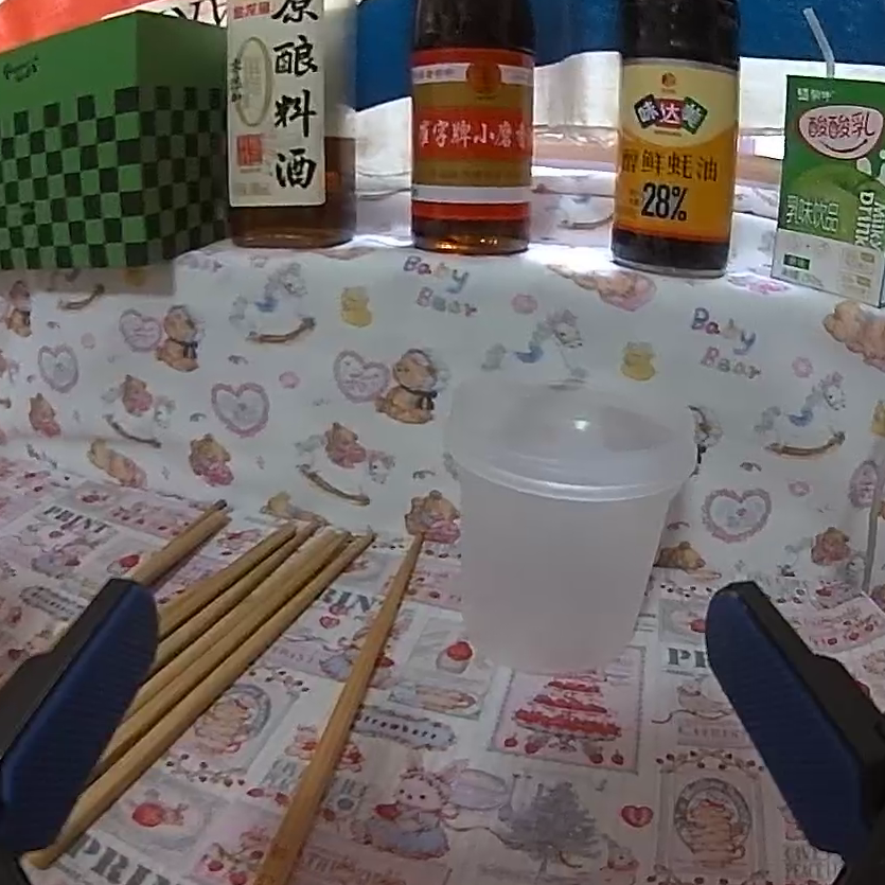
Jaw opening for the translucent plastic cup @ (570, 473)? Answer: 0.074 m
Hey, which is nearer the camera, the chopstick @ (269, 884) or the green milk carton @ (847, 176)? Answer: the chopstick
Tell me the distance from the camera to the green checkered box @ (81, 142). Answer: 0.280 m
Tell me the distance between the green checkered box @ (81, 142) and the translucent plastic cup @ (570, 473). Answer: 0.284 m
